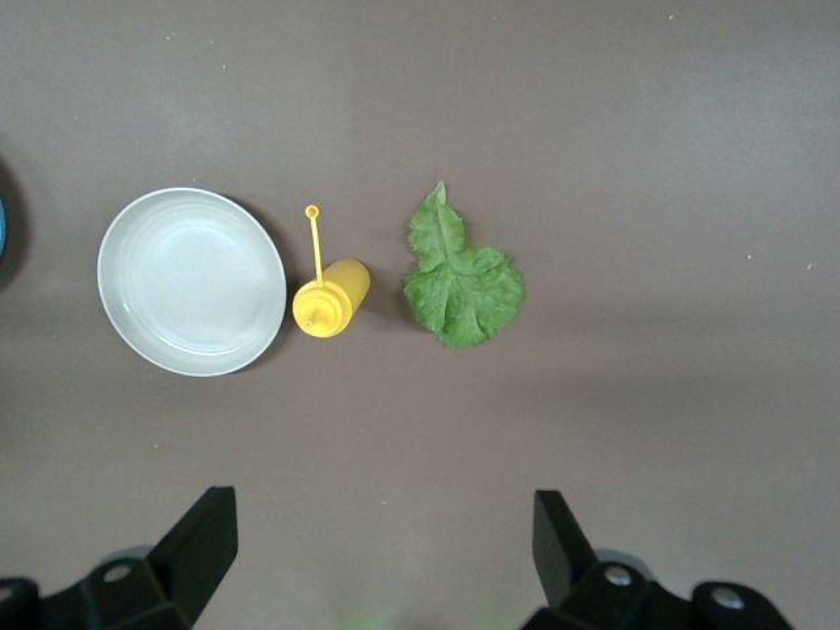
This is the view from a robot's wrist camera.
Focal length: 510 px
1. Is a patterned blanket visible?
no
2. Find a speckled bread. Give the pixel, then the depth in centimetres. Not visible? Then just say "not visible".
not visible
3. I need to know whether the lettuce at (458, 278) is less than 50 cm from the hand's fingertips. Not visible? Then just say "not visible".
yes
